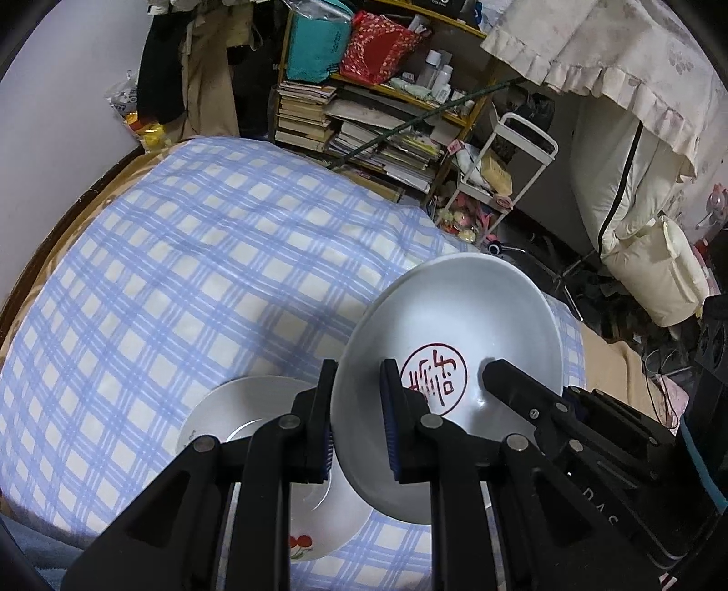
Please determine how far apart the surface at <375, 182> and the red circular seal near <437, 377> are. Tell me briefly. About 1039 mm, straight-line.
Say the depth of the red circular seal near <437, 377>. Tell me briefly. Somewhere near 137 mm.
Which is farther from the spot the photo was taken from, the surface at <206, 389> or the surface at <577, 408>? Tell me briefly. Looks like the surface at <206, 389>.
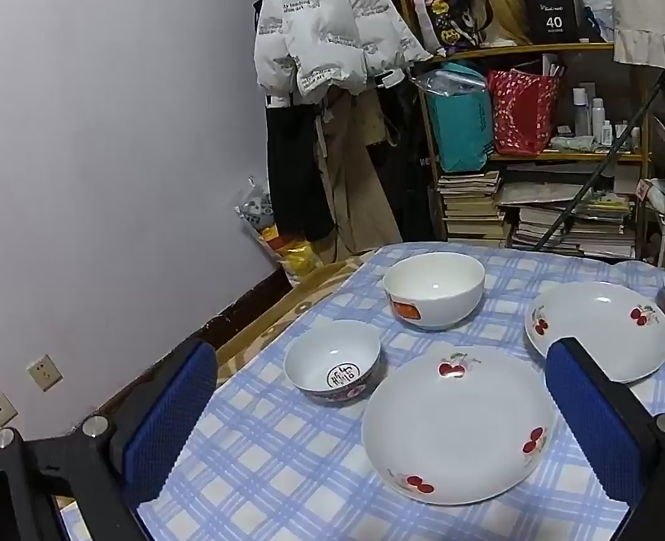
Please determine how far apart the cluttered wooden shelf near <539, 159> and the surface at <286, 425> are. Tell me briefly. About 1032 mm, straight-line.
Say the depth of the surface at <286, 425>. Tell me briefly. Somewhere near 422 mm.
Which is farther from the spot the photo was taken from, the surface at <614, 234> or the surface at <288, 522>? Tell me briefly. Looks like the surface at <614, 234>.
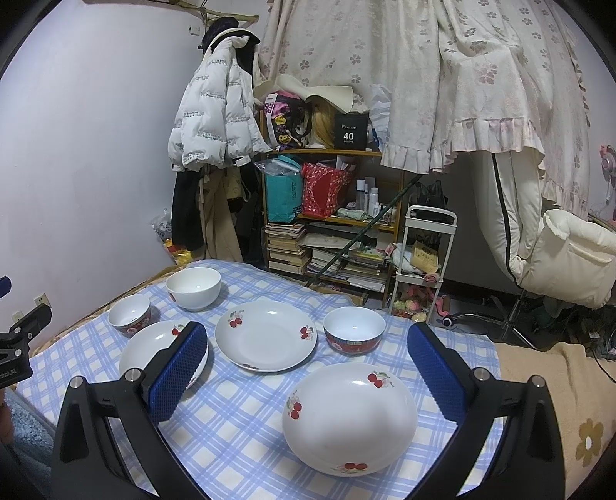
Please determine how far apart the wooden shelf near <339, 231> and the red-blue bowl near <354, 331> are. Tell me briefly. About 811 mm, straight-line.
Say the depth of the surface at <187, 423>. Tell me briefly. Somewhere near 251 mm.
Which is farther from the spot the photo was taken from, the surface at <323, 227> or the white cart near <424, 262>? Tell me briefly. Looks like the surface at <323, 227>.
